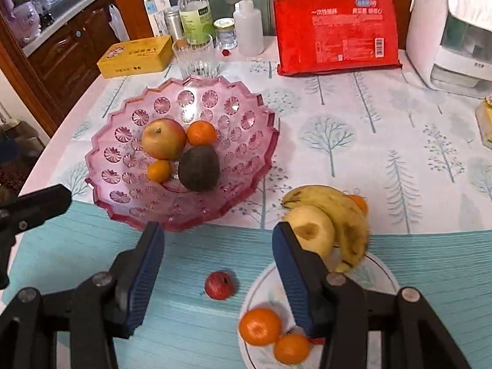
### After a quarter turn clockwise of the image, which of the small red fruit @ (219, 285) or the apple @ (164, 137) lies closer to the right edge?
the apple

### Suppose you set the small red fruit @ (219, 285) and the apple @ (164, 137) one over the other. Which one could fully conceal the other beneath it, the apple @ (164, 137) or the small red fruit @ (219, 285)?
the apple

### Were the photo reflected across its vertical midline, where would the apple @ (164, 137) end up, left or right?
right

